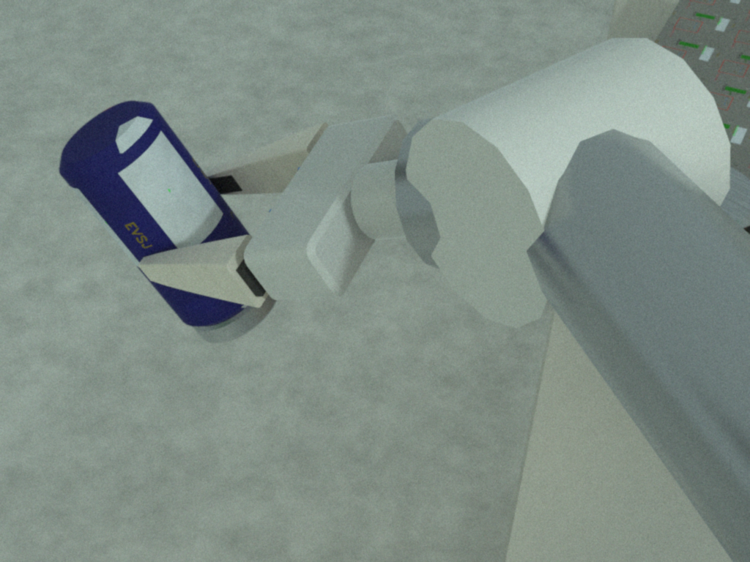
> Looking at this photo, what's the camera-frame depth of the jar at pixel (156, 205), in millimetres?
About 657 millimetres
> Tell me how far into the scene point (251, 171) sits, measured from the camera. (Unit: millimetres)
About 688 millimetres
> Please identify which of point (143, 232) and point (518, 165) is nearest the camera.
Point (518, 165)
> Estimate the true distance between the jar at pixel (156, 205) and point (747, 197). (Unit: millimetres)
About 363 millimetres
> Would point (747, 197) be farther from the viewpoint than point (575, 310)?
Yep
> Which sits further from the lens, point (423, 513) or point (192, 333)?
Point (192, 333)
